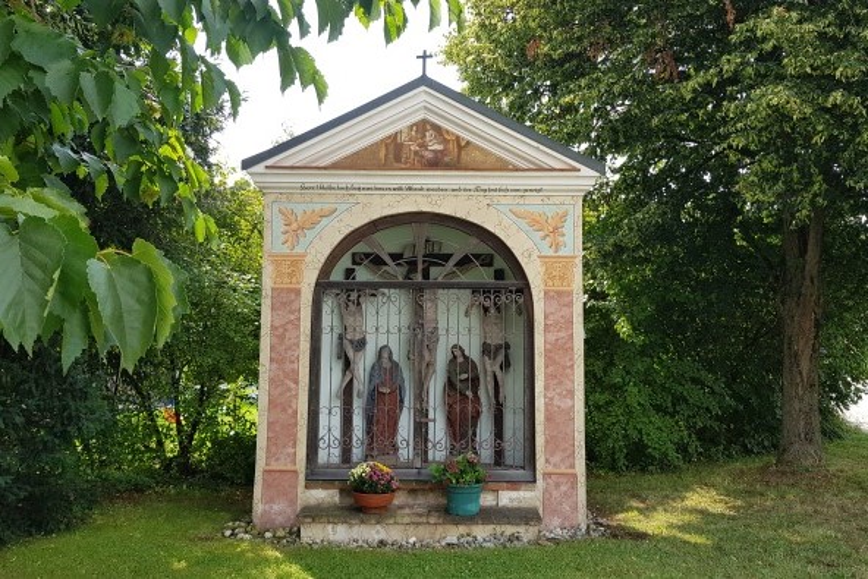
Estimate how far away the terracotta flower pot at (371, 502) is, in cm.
672.3
